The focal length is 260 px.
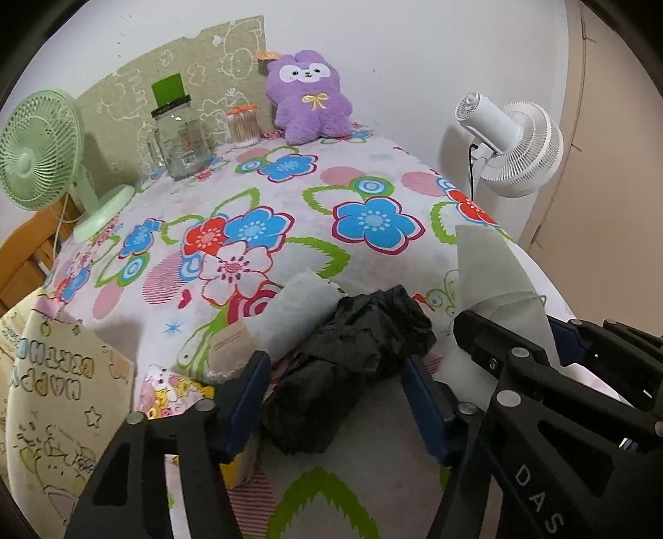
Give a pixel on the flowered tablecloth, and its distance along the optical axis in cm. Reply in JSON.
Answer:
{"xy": [290, 207], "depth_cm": 24.9}

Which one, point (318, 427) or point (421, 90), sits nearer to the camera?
point (318, 427)

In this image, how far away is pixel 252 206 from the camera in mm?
260

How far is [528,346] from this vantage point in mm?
71

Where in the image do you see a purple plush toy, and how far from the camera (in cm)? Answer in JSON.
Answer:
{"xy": [308, 99], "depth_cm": 33.6}

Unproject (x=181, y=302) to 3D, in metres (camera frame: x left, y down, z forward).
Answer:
(0.125, 0.011, 0.182)

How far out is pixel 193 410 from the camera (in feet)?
0.23

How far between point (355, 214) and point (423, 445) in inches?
7.78

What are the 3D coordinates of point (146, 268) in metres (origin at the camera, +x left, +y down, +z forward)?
(0.199, -0.023, 0.215)

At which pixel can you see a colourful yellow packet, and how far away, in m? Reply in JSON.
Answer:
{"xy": [174, 397], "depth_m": 0.110}

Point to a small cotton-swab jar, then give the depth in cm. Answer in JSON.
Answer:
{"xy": [242, 128], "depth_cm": 38.1}

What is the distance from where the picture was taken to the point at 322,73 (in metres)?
0.33

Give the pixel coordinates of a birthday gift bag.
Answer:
[54, 414]

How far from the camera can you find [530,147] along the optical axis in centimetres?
37.9

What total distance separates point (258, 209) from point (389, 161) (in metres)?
0.19

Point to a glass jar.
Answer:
(180,140)

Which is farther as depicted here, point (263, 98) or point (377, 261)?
point (263, 98)

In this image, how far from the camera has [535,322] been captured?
0.273 ft

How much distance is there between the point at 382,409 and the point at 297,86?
0.46m

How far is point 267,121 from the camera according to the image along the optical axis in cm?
44.6

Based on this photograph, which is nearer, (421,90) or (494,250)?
(494,250)

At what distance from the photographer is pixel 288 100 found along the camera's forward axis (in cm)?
33.8

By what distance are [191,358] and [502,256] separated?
0.634 ft
